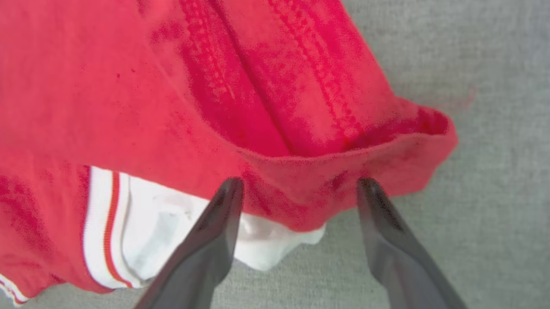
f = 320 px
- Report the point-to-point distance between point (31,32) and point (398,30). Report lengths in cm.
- 15.4 cm
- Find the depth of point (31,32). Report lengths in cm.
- 14.1 cm
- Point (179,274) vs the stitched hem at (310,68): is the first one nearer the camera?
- Yes
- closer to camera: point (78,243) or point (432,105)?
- Point (432,105)
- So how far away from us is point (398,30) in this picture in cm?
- 12.3 cm
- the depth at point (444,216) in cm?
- 12.4 cm
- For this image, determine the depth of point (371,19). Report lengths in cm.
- 12.5 cm
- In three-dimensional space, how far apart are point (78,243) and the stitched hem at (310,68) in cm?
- 13.1 cm
